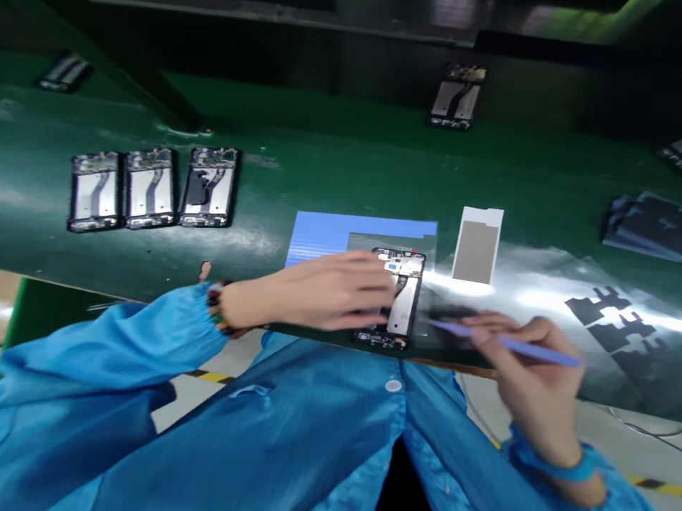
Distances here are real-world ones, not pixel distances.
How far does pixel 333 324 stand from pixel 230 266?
0.19 meters

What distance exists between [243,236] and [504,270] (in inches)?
14.64

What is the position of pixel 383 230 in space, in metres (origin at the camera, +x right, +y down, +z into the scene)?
(0.061, -0.048, 0.311)

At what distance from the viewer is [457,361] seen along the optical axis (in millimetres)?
277

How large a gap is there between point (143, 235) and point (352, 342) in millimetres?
361

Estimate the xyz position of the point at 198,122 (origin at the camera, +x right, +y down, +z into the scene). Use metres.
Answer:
(-0.226, -0.281, 0.364)

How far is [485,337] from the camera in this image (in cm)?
20.3

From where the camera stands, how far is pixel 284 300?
0.663 feet

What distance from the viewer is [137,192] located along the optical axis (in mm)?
355

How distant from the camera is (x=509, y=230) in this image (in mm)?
294

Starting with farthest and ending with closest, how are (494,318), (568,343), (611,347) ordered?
1. (611,347)
2. (494,318)
3. (568,343)

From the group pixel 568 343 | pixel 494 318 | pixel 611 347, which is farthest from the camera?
pixel 611 347

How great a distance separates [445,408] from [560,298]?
0.23m

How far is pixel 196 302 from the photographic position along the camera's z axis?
215 millimetres

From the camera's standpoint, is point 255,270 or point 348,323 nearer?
point 348,323

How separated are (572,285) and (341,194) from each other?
359 millimetres

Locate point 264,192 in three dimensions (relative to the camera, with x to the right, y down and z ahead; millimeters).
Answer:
(-114, -125, 338)

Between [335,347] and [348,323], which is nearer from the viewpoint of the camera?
[348,323]

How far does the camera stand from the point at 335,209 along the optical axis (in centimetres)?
32.2

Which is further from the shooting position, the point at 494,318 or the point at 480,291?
the point at 480,291

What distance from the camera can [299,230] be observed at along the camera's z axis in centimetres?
32.1

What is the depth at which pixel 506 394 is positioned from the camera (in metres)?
0.20

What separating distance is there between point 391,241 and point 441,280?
0.10 m
